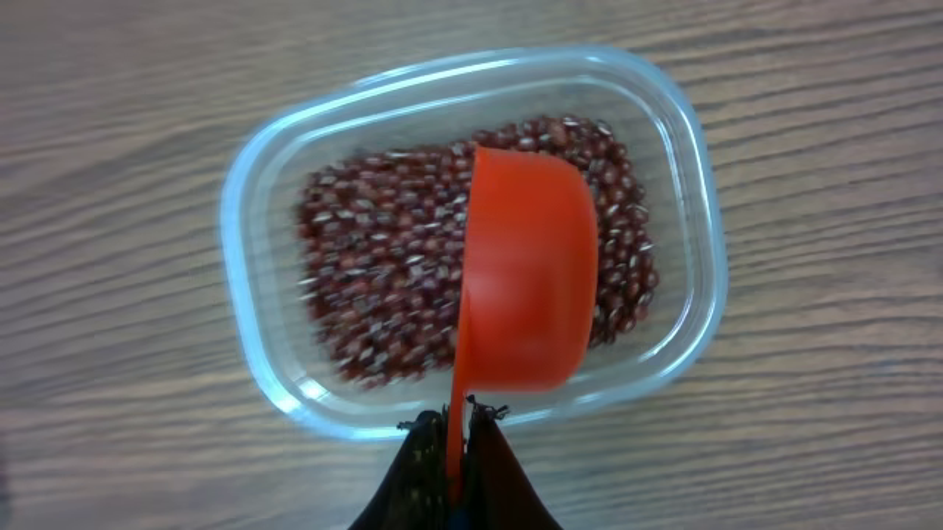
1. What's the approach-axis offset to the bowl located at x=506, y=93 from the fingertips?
Approx. 6.4 inches
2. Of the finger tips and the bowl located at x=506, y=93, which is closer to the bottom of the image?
The finger tips
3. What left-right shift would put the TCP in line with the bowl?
0.7 inches to the right
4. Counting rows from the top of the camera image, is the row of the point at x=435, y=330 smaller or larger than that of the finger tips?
Smaller
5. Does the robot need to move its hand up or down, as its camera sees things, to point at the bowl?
Up
